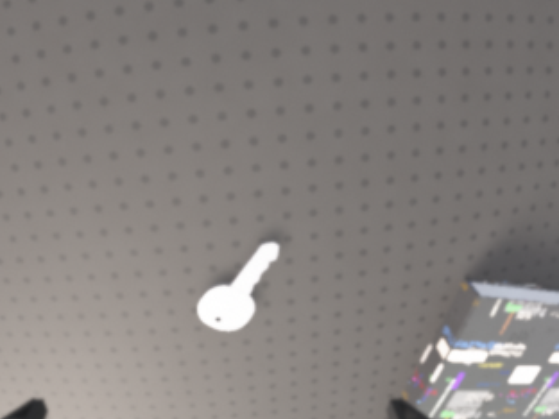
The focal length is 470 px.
**Question:** Taking depth into account, what's the distance between the book at pixel 495,382 and the spot at pixel 72,364, in cm?
**Answer:** approximately 22.5 cm

**Question:** What distance is the book at pixel 495,382 from the camera at, in cm?
**Answer:** approximately 23.1 cm

**Question:** I want to know how far the spot at pixel 282,310 is from the spot at pixel 459,171. Use cm.
**Answer:** approximately 10.0 cm

**Question:** Estimate depth: the spot at pixel 310,176. Use cm.
**Answer:** approximately 18.5 cm

**Question:** How much greater is the camera distance to the spot at pixel 235,165 than to the spot at pixel 192,2, in cm?
**Answer:** approximately 2.8 cm

**Question:** how far the spot at pixel 192,2 from the spot at pixel 310,176
Use cm.
**Answer:** approximately 8.0 cm

**Question:** I'd like the distance from the camera to the spot at pixel 282,310. Use cm.
**Answer:** approximately 21.2 cm

**Question:** Where along the depth axis is the spot at pixel 459,171, counting from the camera, in cm?
**Answer:** approximately 19.2 cm

